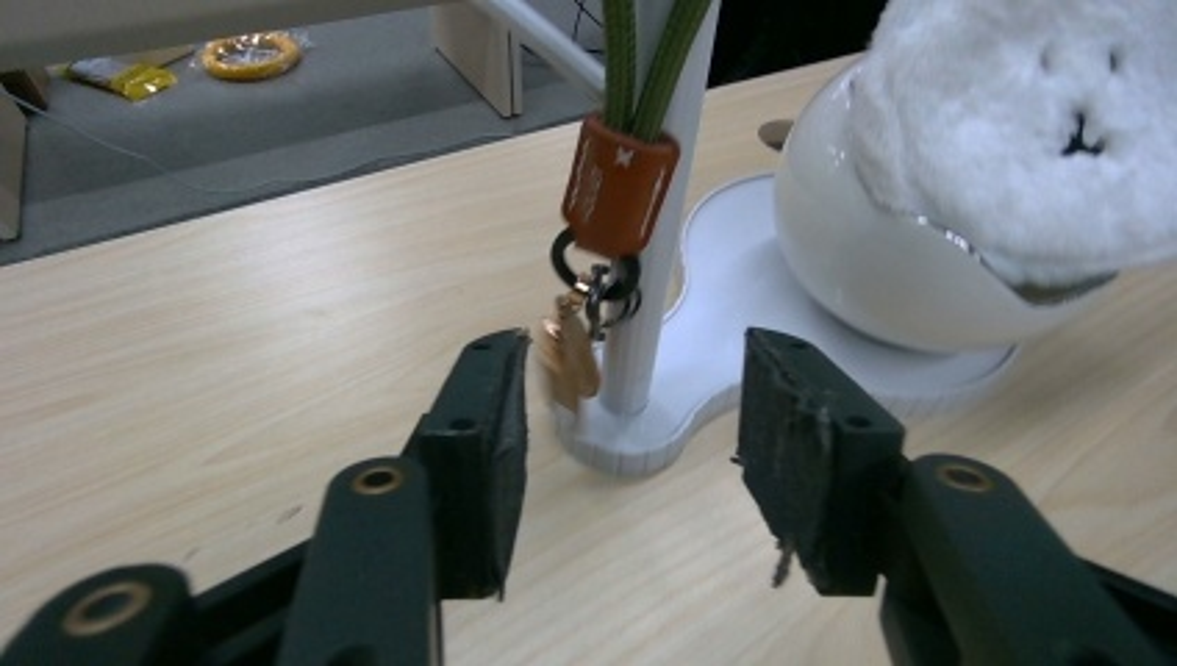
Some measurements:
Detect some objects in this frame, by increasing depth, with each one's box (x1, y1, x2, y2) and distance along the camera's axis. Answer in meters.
white plush toy: [849, 0, 1177, 286]; 0.205 m
white round bowl: [774, 67, 1102, 352]; 0.219 m
white stand: [558, 175, 1016, 477]; 0.294 m
yellow plastic package: [67, 58, 178, 103]; 1.688 m
yellow tape roll: [200, 33, 303, 80]; 1.805 m

